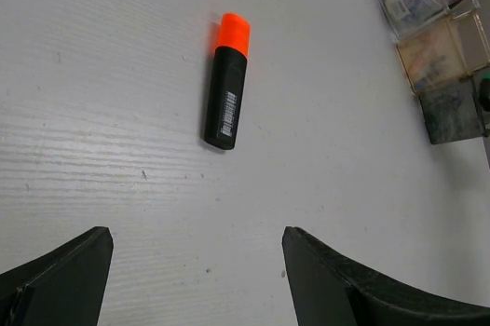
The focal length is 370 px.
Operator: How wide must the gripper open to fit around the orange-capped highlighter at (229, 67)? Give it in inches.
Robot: Roughly 0.9 inches.
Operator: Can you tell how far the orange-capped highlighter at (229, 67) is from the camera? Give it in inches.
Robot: The camera is 10.1 inches from the orange-capped highlighter at (229, 67).
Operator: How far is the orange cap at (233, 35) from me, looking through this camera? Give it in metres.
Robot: The orange cap at (233, 35) sits about 0.267 metres away.
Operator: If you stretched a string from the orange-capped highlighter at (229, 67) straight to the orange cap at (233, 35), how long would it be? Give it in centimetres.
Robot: Somewhere around 2.9 centimetres.
